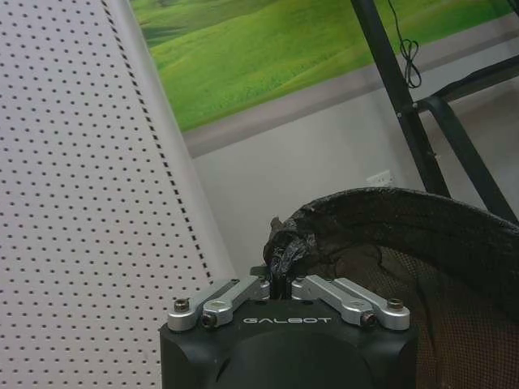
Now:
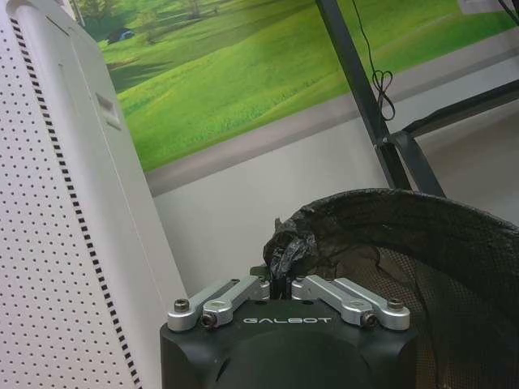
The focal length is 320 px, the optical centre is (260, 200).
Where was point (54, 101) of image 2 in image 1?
[123, 25]
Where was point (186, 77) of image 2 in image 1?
[203, 43]
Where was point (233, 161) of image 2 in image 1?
[254, 131]
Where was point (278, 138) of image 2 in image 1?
[298, 109]
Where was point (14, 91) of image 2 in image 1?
[78, 8]
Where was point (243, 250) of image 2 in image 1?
[265, 221]
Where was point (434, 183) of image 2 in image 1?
[469, 144]
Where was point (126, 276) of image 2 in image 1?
[207, 220]
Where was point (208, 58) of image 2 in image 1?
[225, 25]
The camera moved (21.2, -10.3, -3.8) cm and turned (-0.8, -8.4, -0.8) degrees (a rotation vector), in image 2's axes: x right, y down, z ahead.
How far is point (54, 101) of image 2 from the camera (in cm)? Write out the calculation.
Match in image 1: (123, 25)
Lens distortion: small
Corrected for the turn = (123, 25) rotated by (0.8, 8.4, 0.8) degrees = (177, 26)
Parallax in x = 177 - 54 = 123 px
Pixels from centre = 177 - 260 = -83 px
Depth = (focal length · move right - pixels from centre · move ahead) / parallax = (320 · 21.2 - (-83) · (-3.8)) / 123 = (6784 - 315.4) / 123 = 6468.6 / 123 = 52.6 cm
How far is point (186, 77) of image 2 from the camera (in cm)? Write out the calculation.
Match in image 1: (203, 43)
Lens distortion: small
Corrected for the turn = (203, 43) rotated by (0.8, 8.4, 0.8) degrees = (252, 39)
Parallax in x = 252 - 186 = 66 px
Pixels from centre = 252 - 260 = -8 px
Depth = (focal length · move right - pixels from centre · move ahead) / parallax = (320 · 21.2 - (-8) · (-3.8)) / 66 = (6784 - 30.4) / 66 = 6753.6 / 66 = 102.3 cm
